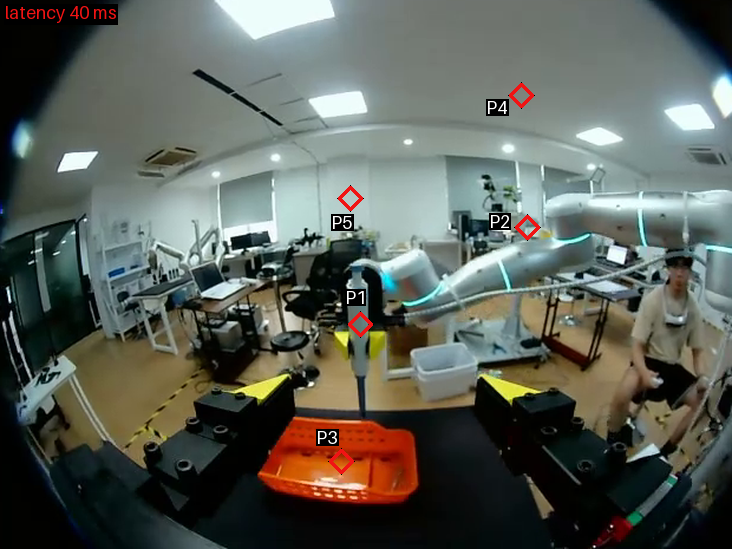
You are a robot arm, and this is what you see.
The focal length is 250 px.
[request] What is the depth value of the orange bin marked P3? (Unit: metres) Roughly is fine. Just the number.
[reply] 0.4
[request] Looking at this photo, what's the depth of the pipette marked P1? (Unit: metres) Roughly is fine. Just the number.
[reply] 0.3
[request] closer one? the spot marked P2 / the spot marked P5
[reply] spot marked P2
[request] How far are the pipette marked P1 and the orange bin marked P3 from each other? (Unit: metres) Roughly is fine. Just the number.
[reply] 0.3
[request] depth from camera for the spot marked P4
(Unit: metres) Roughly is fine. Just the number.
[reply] 1.8
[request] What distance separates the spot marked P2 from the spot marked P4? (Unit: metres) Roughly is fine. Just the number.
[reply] 1.6
